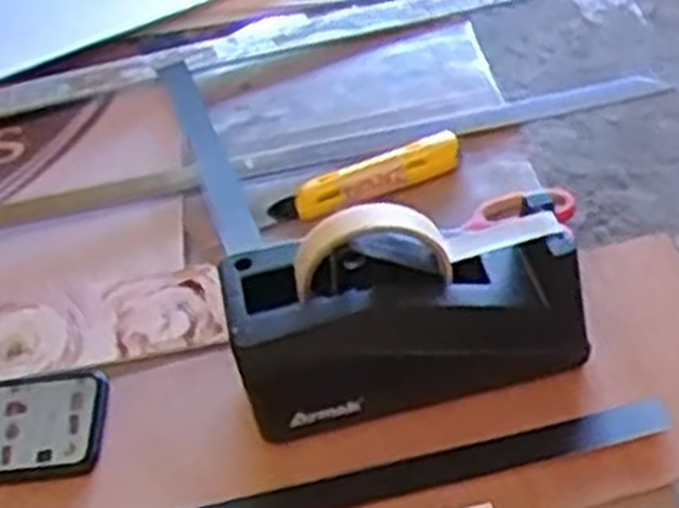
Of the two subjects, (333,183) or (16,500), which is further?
(333,183)

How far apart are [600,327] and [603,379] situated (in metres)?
0.038

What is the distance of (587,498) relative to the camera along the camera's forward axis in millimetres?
566

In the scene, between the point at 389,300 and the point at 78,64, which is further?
the point at 78,64

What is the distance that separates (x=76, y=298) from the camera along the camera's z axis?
0.730m

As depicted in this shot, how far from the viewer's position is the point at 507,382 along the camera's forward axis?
0.627 m

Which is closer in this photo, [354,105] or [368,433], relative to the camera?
[368,433]

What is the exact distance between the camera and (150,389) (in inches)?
26.24

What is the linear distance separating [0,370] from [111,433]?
0.108 metres

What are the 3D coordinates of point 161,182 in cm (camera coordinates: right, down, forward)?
(-13.1, -5.3, 79.1)

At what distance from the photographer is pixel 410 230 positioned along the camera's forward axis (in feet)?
1.892

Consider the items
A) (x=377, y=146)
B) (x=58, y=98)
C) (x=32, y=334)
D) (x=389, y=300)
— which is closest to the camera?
(x=389, y=300)

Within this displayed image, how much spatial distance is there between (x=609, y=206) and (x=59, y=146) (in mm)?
1111

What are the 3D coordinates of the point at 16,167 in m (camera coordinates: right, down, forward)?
(-0.262, -0.070, 0.879)

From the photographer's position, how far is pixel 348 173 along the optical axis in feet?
2.547

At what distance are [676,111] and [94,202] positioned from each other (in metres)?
1.443

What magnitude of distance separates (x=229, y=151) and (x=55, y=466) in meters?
0.308

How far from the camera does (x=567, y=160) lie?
181.0 centimetres

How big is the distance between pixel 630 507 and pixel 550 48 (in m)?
1.799

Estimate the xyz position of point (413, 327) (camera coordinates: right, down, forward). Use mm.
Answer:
(41, 40, 578)

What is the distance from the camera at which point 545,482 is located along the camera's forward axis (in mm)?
574

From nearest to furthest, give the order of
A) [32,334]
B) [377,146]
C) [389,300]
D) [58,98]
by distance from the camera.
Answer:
[389,300] < [32,334] < [377,146] < [58,98]

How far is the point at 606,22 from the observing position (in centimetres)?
222.9
